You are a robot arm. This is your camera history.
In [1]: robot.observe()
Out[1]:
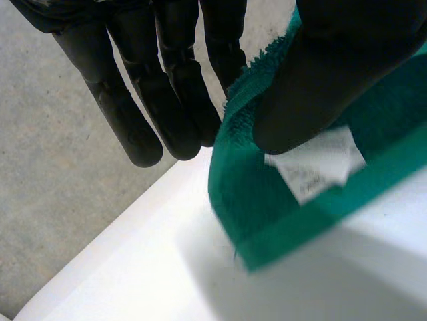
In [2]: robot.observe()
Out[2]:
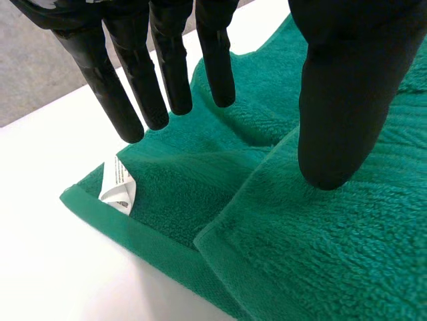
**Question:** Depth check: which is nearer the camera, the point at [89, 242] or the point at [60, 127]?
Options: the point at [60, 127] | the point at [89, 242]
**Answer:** the point at [89, 242]

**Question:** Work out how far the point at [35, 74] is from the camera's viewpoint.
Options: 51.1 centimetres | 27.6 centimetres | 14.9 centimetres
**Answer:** 51.1 centimetres

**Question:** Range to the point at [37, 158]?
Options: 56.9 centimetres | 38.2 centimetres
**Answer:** 38.2 centimetres

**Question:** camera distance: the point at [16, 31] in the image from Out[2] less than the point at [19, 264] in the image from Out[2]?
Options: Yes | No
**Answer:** No

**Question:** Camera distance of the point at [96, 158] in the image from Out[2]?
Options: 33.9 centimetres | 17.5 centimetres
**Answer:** 33.9 centimetres

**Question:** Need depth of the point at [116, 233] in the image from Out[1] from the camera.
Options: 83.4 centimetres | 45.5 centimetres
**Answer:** 45.5 centimetres

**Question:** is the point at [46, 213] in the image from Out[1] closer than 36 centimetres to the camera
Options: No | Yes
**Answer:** No

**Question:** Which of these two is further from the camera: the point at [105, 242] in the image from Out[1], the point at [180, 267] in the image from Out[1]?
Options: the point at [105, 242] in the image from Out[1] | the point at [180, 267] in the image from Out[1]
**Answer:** the point at [105, 242] in the image from Out[1]

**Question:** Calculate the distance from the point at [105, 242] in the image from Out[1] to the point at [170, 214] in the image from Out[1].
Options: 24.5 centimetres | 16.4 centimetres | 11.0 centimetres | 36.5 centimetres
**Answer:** 16.4 centimetres

